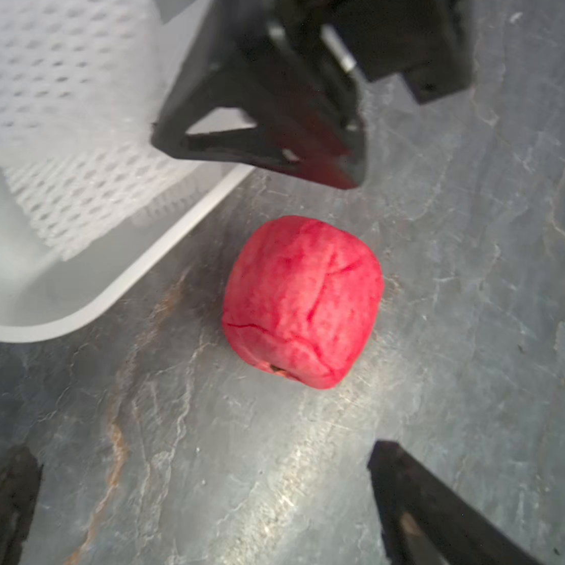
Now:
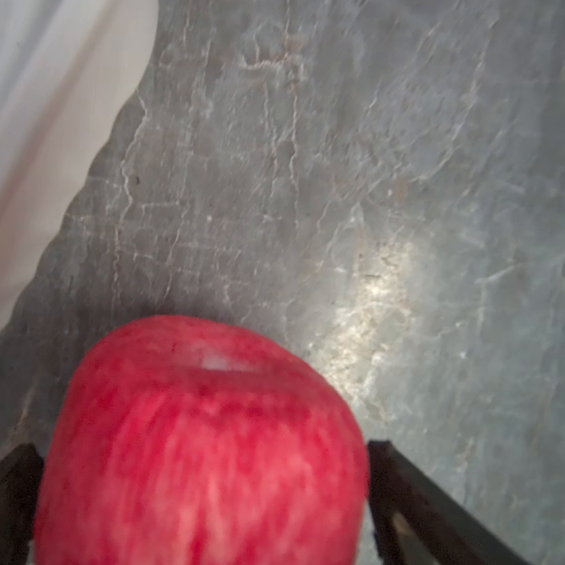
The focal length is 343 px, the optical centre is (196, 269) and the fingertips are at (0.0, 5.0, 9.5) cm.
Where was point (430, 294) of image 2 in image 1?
[409, 280]
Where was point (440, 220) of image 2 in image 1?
[418, 242]
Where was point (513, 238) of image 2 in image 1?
[454, 263]
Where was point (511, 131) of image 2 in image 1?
[456, 210]
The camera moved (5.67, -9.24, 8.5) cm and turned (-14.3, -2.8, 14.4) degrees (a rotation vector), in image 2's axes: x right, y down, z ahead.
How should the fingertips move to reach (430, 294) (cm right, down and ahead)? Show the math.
Match in image 1: (409, 280)
Lens distortion: small
With the camera's turn undone = (409, 280) rotated by (14.3, 2.8, -14.4) degrees = (428, 132)
Parallax in y = 132 - 294 = -162 px
Pixels from centre = 132 - 269 = -137 px
Depth = (focal length × move down - pixels from centre × move ahead) / parallax = (343 × (-9.24) - (-137) × 8.5) / (-162) = (-3169.32 - (-1164.5)) / (-162) = -2004.82 / (-162) = 12.4 cm
Right of the camera = (x - centre x) × depth / focal length = (430 - 196) × 12.4 / 343 = 8.5 cm
Down from the camera = (y - centre y) × depth / focal length = (294 - 269) × 12.4 / 343 = 0.9 cm
From the fingertips = (right, down, depth) - fingertips = (8.5, 0.9, 12.4) - (0.0, 5.0, 9.5) = (8.5, -4.1, 2.9) cm
Between the fingers? no
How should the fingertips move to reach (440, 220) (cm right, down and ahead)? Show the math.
Match in image 1: (418, 242)
Lens distortion: small
With the camera's turn undone = (418, 242) rotated by (14.3, 2.8, -14.4) degrees = (434, 86)
Parallax in y = 86 - 220 = -134 px
Pixels from centre = 86 - 269 = -183 px
Depth = (focal length × move down - pixels from centre × move ahead) / parallax = (343 × (-9.24) - (-183) × 8.5) / (-134) = (-3169.32 - (-1555.5)) / (-134) = -1613.82 / (-134) = 12.0 cm
Right of the camera = (x - centre x) × depth / focal length = (440 - 196) × 12.0 / 343 = 8.5 cm
Down from the camera = (y - centre y) × depth / focal length = (220 - 269) × 12.0 / 343 = -1.7 cm
From the fingertips = (right, down, depth) - fingertips = (8.5, -1.7, 12.0) - (0.0, 5.0, 9.5) = (8.5, -6.7, 2.5) cm
Between the fingers? no
